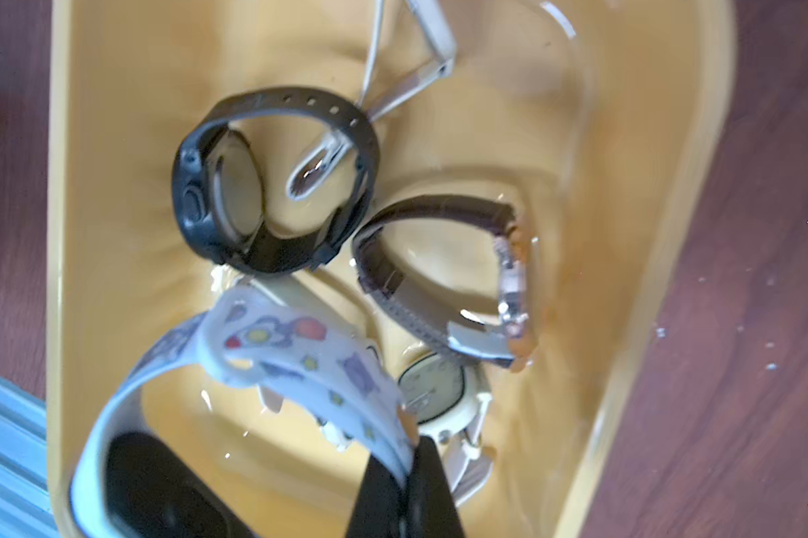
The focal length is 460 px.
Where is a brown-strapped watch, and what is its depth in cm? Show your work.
Pixel: (464, 339)
Edge pixels: (362, 286), (526, 280)
Size in pixels = √((526 − 362)² + (286 − 280)²) = 164 px
Real size ≈ 5.9 cm
Depth = focal length × real size ÷ size in pixels = 460 × 5.9 ÷ 164 = 16.5 cm
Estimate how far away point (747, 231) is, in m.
0.16
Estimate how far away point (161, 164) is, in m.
0.17
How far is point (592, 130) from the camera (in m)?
0.16
